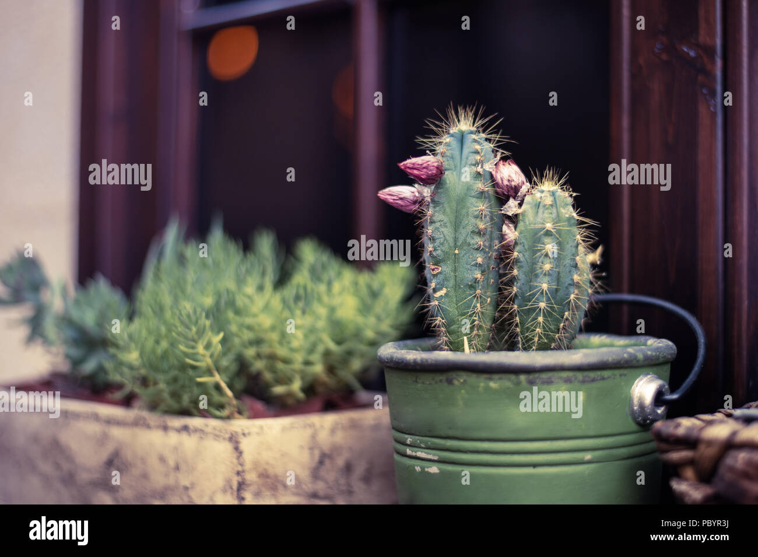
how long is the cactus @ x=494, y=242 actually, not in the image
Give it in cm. 11.8 centimetres
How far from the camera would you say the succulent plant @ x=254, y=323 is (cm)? 51.5 centimetres
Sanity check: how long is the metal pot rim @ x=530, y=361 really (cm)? 13.2 centimetres
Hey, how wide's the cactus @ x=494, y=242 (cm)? 7.7 centimetres
